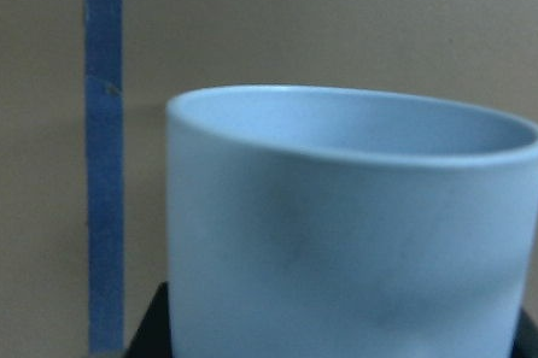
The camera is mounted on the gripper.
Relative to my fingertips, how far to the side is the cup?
0.1 centimeters to the right
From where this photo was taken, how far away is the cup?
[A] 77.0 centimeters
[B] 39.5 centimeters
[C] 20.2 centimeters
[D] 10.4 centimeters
[D]
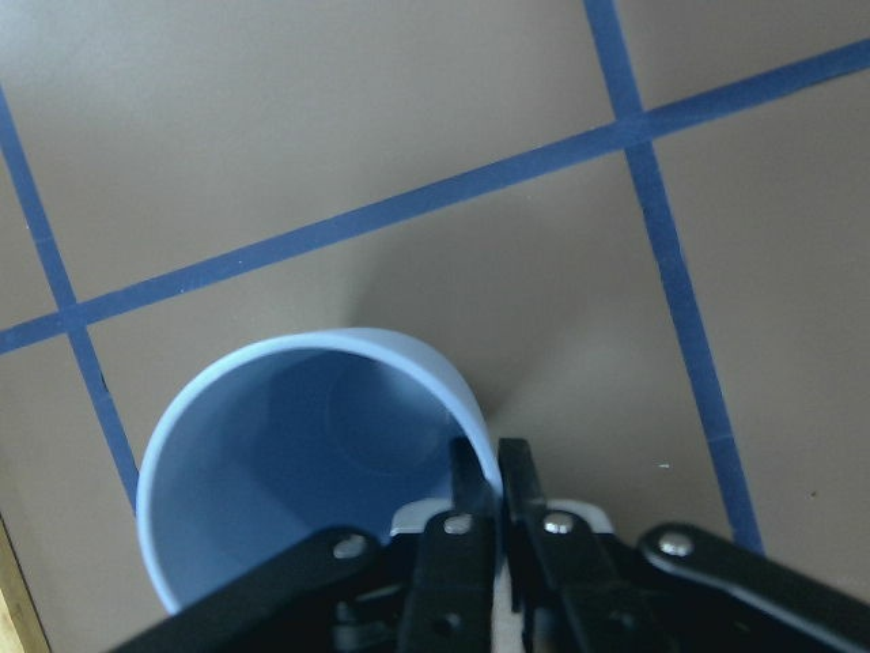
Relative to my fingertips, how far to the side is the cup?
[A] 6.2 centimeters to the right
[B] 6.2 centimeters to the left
[B]
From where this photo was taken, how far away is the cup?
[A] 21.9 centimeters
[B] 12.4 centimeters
[A]
